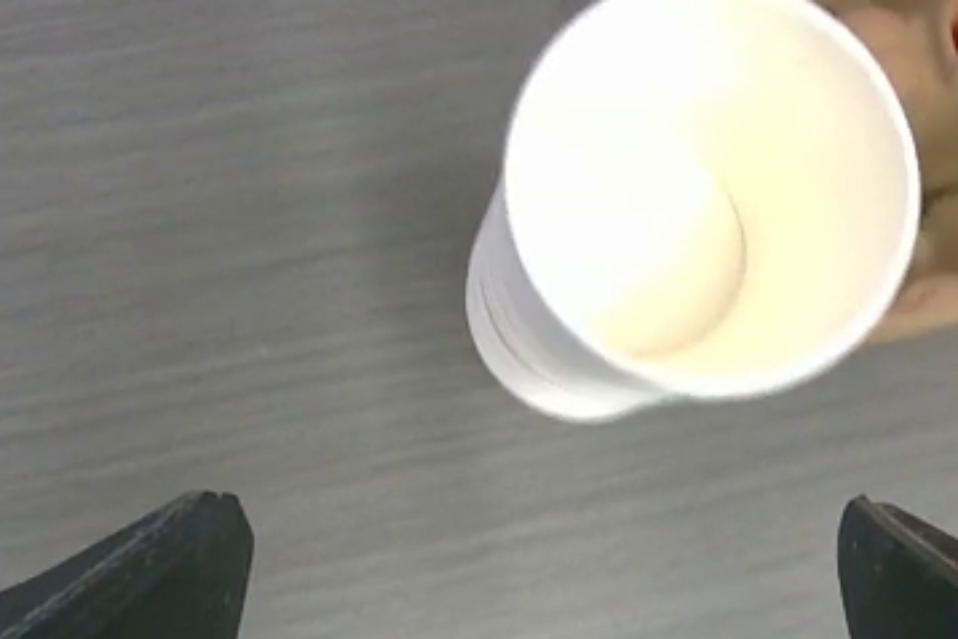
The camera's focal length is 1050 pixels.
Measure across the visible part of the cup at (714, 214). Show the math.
Physical span ≈ 9.0 cm
Endpoints: (504, 153), (904, 270)
Span in pixels = √((904 − 504)² + (270 − 153)²) = 417 px
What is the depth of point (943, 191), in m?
0.43
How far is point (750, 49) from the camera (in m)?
0.24
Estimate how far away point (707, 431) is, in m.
0.49
